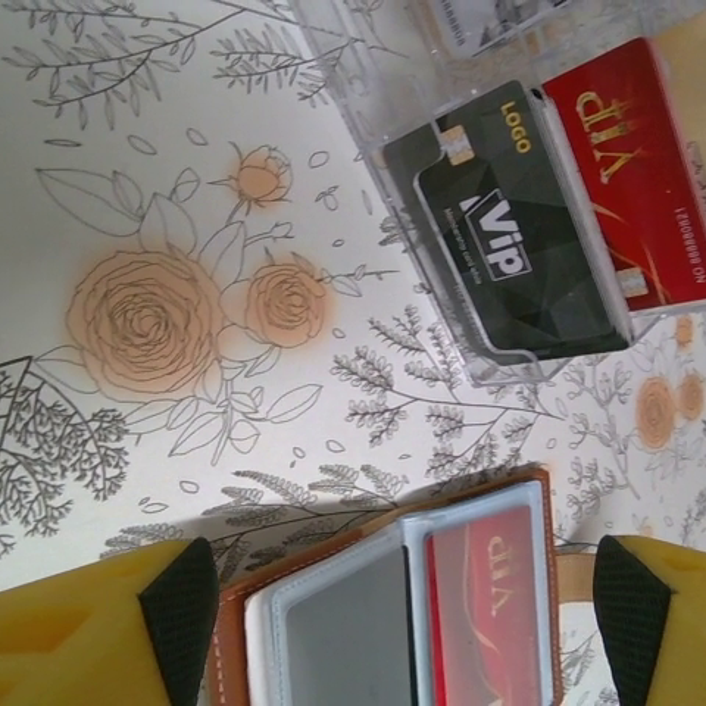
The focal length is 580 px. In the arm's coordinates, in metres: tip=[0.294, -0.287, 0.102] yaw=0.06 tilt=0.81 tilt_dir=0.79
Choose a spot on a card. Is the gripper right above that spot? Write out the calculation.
Card: at (612, 103)
Spot straight below the gripper: (212, 490)
Gap right in the picture ≈ 0.101 m
Gap up in the picture ≈ 0.115 m
Picture right, in the arm's axes = (cos(yaw), sin(yaw)) = (cos(0.06), sin(0.06)) = (0.998, 0.060)
Picture up, in the arm's axes = (-sin(yaw), cos(yaw)) = (-0.060, 0.998)
Move = gap right × picture right + gap up × picture up = 0.101 × (0.998, 0.060) + 0.115 × (-0.060, 0.998) = (0.094, 0.121) m
Goal = tip + move = (0.294, -0.287) + (0.094, 0.121) = (0.388, -0.166) m
Distance to move = √(0.094² + 0.121²) = 0.153 m
Lined up (within 0.02 m)? 0.153 ≥ 0.02, so no
